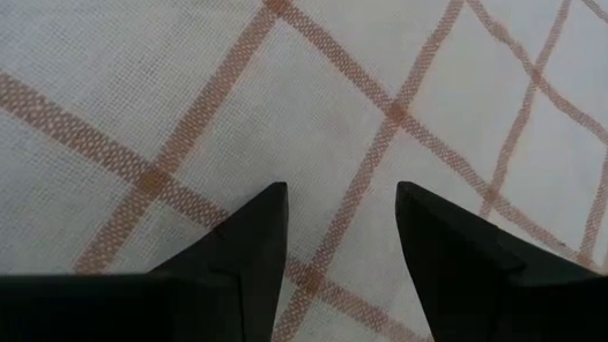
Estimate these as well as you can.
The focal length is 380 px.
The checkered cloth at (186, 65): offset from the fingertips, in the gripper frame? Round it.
left by 5 cm / up by 4 cm / forward by 1 cm
